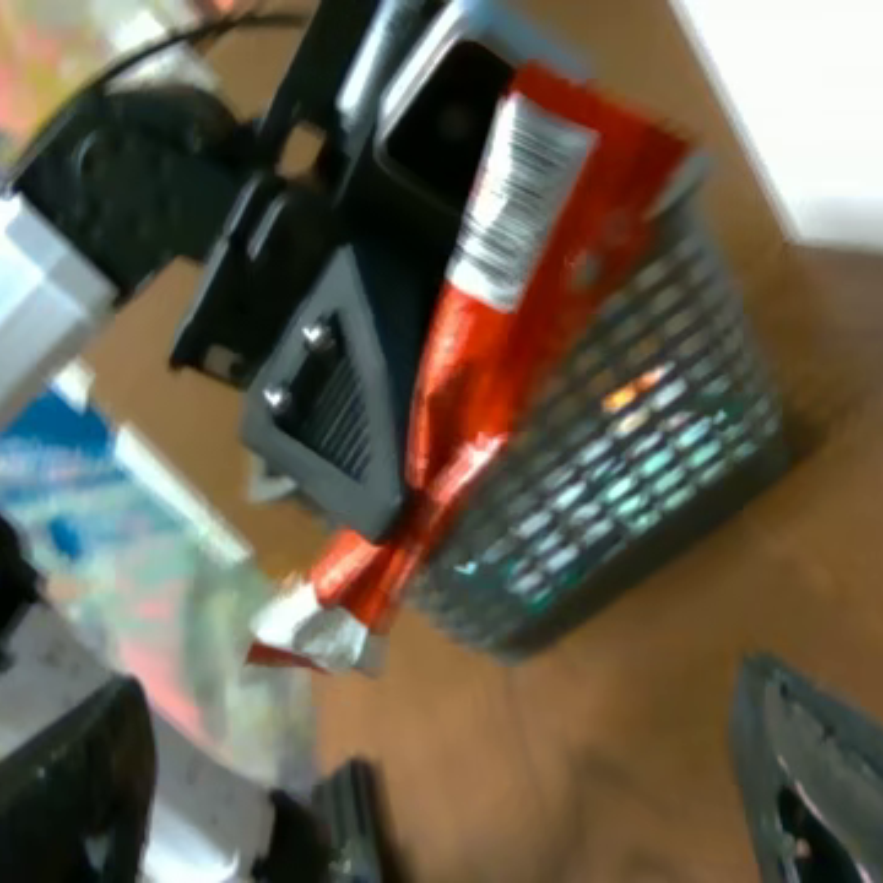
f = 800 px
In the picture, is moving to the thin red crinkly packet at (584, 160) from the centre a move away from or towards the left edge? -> Away from.
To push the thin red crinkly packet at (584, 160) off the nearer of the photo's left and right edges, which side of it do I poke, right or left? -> Left.
